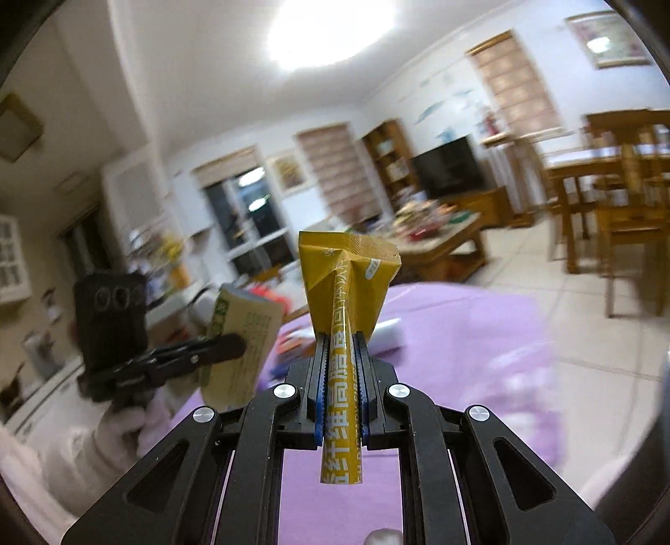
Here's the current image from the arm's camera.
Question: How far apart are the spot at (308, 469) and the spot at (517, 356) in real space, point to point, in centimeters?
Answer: 25.7 centimeters

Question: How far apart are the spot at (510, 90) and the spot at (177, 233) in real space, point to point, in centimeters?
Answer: 421.7 centimeters

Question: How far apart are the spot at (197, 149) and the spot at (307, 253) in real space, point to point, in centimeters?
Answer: 420.9 centimeters

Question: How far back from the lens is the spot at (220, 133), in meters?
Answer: 3.284 meters

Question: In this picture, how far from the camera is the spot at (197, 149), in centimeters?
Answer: 320.1 centimeters

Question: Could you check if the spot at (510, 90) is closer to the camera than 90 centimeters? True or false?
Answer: false

